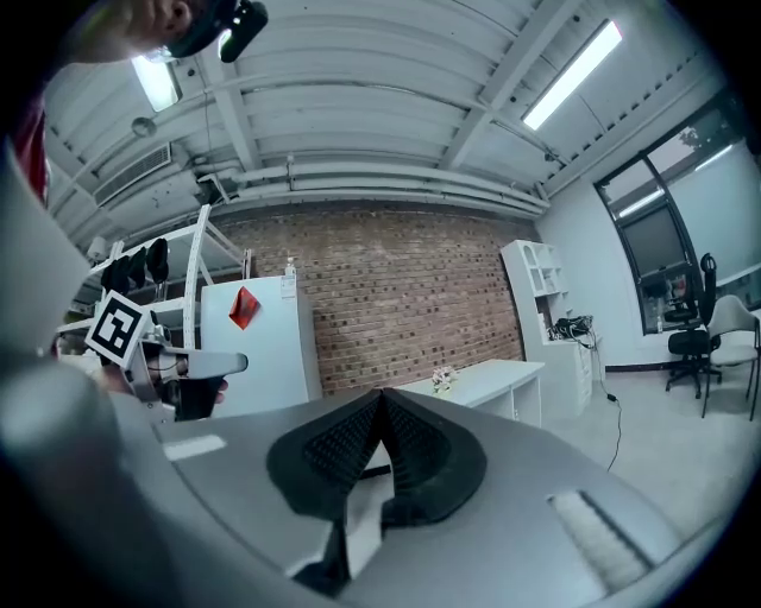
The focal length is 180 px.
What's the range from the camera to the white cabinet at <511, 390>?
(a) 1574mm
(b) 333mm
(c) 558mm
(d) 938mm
d
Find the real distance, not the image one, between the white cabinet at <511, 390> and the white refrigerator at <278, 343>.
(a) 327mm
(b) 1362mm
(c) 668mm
b
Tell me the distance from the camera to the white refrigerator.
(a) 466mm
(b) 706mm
b
